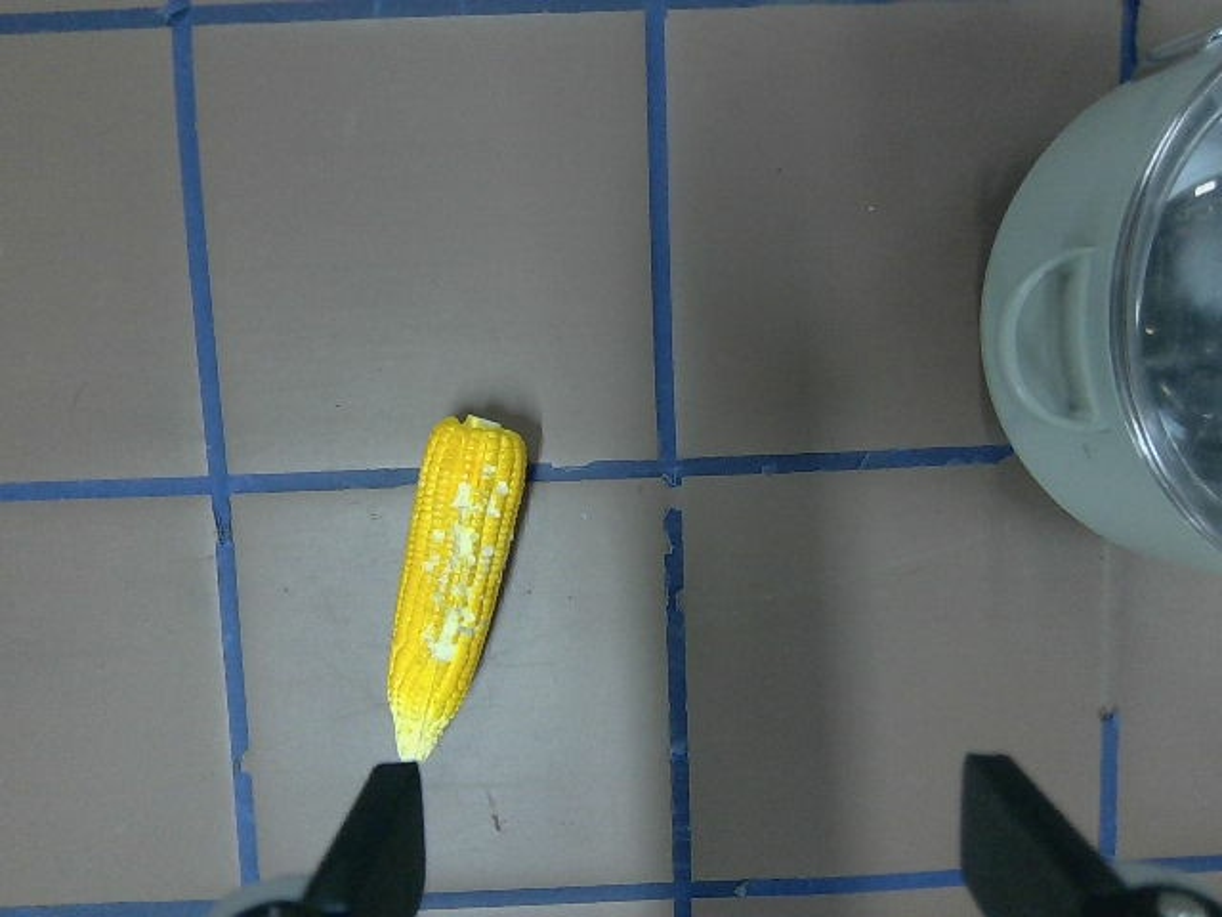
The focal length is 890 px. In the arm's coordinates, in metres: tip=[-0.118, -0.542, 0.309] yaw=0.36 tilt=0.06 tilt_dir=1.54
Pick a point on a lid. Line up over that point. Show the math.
Lid: at (1169, 323)
Spot straight below the gripper: (630, 536)
Gap right in the picture ≈ 0.261 m
Gap up in the picture ≈ 0.105 m
Picture right, in the arm's axes = (cos(yaw), sin(yaw)) = (cos(0.36), sin(0.36)) = (0.936, 0.352)
Picture up, in the arm's axes = (-sin(yaw), cos(yaw)) = (-0.352, 0.936)
Move = gap right × picture right + gap up × picture up = 0.261 × (0.936, 0.352) + 0.105 × (-0.352, 0.936) = (0.207, 0.190) m
New position = tip + move = (-0.118, -0.542) + (0.207, 0.190) = (0.089, -0.352) m
Distance to move = √(0.207² + 0.190²) = 0.281 m
Lined up before the move (within 0.02 m)? 0.281 ≥ 0.02, so no
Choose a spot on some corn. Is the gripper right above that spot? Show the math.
Corn: at (472, 476)
Spot straight below the gripper: (630, 536)
Gap right in the picture ≈ -0.077 m
Gap up in the picture ≈ 0.037 m
Picture right, in the arm's axes = (cos(yaw), sin(yaw)) = (cos(0.36), sin(0.36)) = (0.936, 0.352)
Picture up, in the arm's axes = (-sin(yaw), cos(yaw)) = (-0.352, 0.936)
Move = gap right × picture right + gap up × picture up = -0.077 × (0.936, 0.352) + 0.037 × (-0.352, 0.936) = (-0.085, 0.008) m
New position = tip + move = (-0.118, -0.542) + (-0.085, 0.008) = (-0.203, -0.534) m
Distance to move = √((-0.085)² + 0.008²) = 0.085 m
Lined up (within 0.02 m)? 0.085 ≥ 0.02, so no
